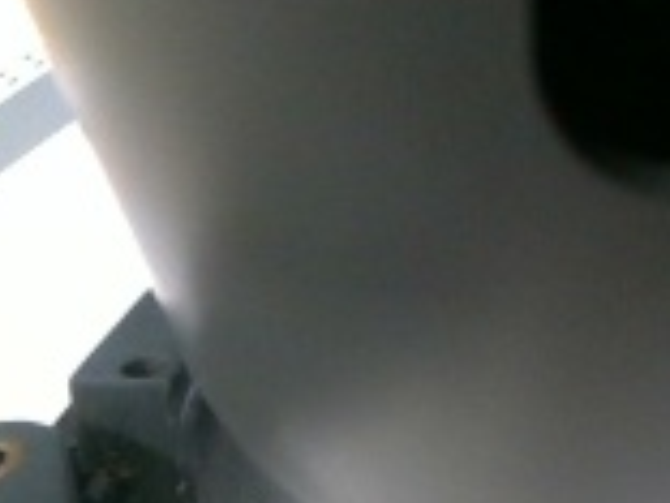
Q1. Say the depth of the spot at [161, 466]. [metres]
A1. 0.080 metres

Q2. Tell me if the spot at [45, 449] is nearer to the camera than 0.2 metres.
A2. Yep

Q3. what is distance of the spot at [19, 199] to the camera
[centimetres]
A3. 29.1 centimetres

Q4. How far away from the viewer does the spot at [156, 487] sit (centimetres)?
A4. 8.0 centimetres

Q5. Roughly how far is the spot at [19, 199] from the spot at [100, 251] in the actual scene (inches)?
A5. 1.5 inches

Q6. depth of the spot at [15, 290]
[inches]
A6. 10.5 inches

